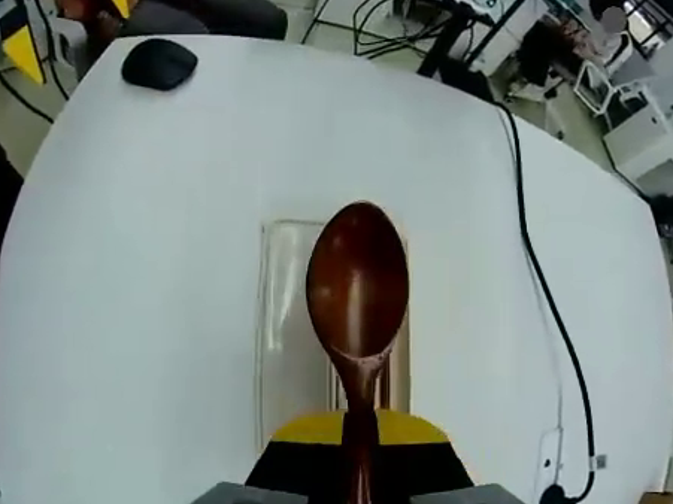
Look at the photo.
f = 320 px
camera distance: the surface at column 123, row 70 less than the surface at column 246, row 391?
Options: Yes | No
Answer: No
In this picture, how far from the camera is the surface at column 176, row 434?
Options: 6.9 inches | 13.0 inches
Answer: 6.9 inches
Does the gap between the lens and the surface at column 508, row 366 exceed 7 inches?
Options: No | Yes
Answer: Yes
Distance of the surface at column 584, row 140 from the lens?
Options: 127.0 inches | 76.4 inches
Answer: 76.4 inches
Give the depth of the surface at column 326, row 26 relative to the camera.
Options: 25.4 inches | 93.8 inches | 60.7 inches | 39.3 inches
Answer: 60.7 inches
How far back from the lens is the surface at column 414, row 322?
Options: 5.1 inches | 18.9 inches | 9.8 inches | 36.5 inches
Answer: 9.8 inches
